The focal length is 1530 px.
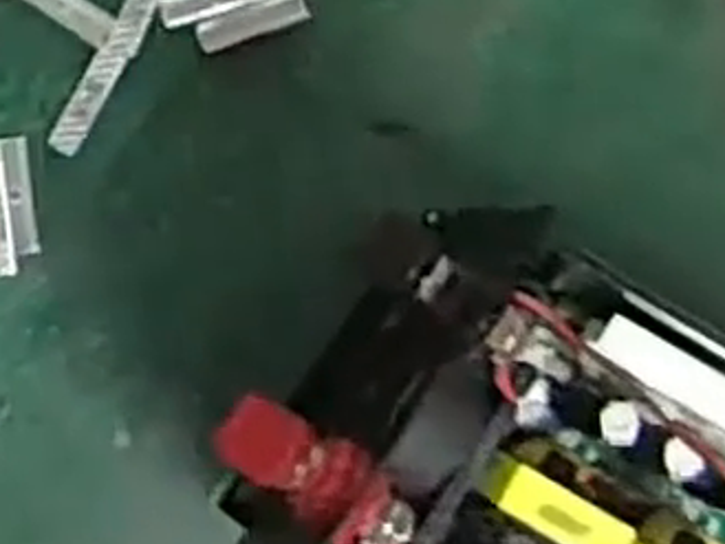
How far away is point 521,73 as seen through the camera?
0.428 metres

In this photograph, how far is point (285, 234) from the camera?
404 mm

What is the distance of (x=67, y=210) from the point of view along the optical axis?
395 millimetres

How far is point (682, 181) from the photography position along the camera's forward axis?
44.1 cm

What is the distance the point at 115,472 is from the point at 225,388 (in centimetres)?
3.6

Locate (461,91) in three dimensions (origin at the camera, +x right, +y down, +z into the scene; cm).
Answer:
(2.7, -5.0, 42.3)

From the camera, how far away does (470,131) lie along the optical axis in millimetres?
423

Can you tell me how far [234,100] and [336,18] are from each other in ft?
0.119

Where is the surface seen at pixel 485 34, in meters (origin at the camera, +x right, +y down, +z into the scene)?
(0.033, -0.066, 0.425)

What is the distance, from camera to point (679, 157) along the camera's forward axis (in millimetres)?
440

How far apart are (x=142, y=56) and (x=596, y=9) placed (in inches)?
5.06

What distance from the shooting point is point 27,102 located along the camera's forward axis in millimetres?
391

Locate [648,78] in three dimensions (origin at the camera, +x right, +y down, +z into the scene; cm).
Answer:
(7.9, -5.5, 43.8)

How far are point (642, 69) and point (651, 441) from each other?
10.6cm

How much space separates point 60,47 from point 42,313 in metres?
0.070

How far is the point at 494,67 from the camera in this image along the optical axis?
426 mm

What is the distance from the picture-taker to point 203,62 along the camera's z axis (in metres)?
0.402
